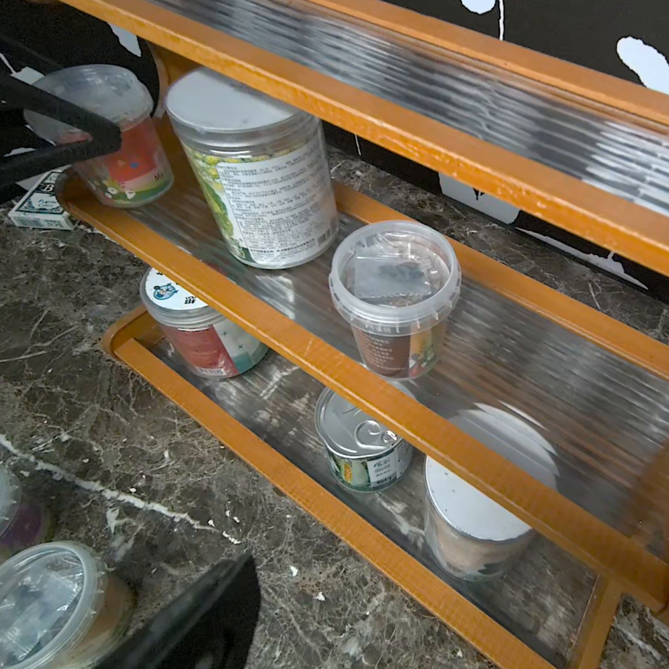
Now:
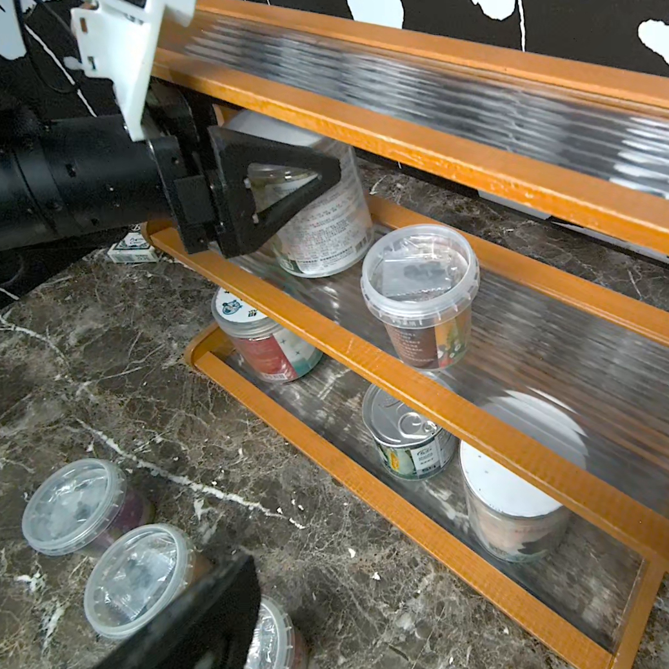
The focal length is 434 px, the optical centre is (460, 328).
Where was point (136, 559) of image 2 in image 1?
[29, 584]
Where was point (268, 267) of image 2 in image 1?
[212, 250]
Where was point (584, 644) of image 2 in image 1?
[540, 666]
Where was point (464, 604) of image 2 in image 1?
[416, 626]
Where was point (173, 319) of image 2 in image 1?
[90, 297]
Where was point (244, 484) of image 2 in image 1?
[170, 491]
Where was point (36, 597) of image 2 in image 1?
out of view
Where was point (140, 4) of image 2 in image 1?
out of view
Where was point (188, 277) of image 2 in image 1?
[110, 251]
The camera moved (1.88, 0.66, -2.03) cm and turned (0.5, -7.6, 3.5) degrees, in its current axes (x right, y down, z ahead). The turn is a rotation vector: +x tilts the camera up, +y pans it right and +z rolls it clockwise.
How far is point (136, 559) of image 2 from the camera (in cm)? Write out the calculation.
Same point in image 1: (29, 584)
Lens distortion: small, but non-square pixels can throw off triangulation
Depth by eye ≈ 32.3 cm
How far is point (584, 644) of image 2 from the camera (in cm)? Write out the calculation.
Same point in image 1: (540, 666)
Lens distortion: small, but non-square pixels can throw off triangulation
Depth by eye ≈ 30.0 cm
